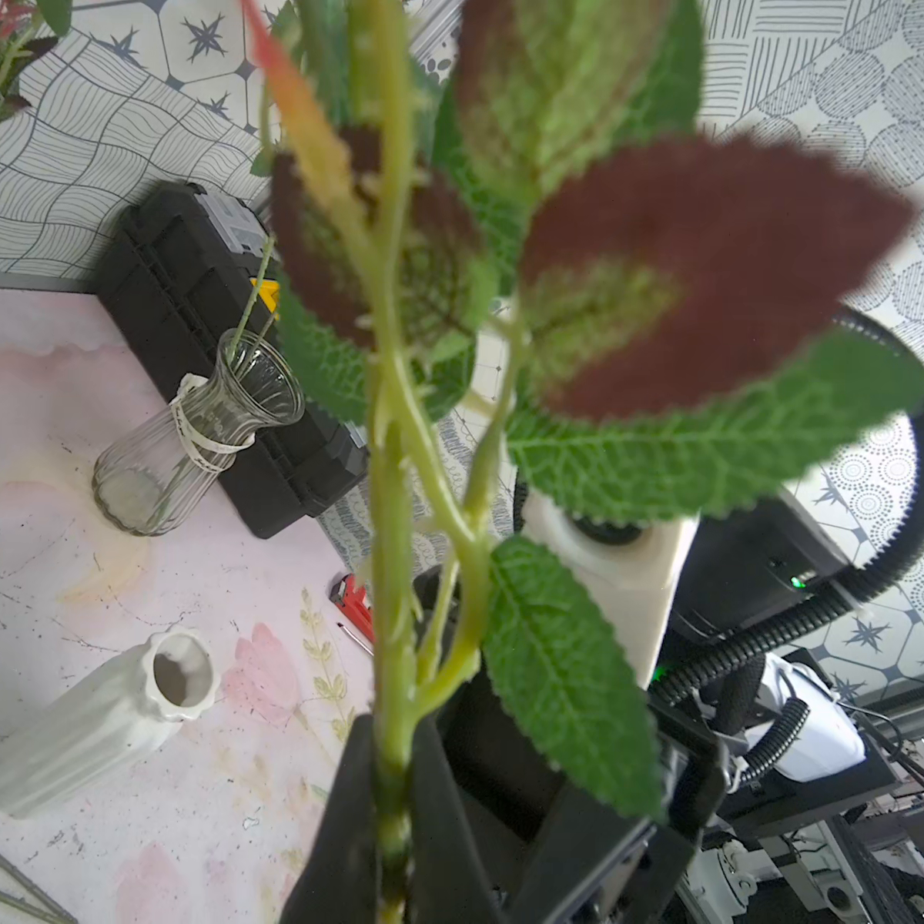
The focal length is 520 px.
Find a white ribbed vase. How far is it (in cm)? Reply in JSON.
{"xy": [152, 687], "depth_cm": 28.1}
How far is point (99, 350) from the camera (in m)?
0.63
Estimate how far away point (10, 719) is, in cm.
37.6
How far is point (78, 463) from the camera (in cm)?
52.7
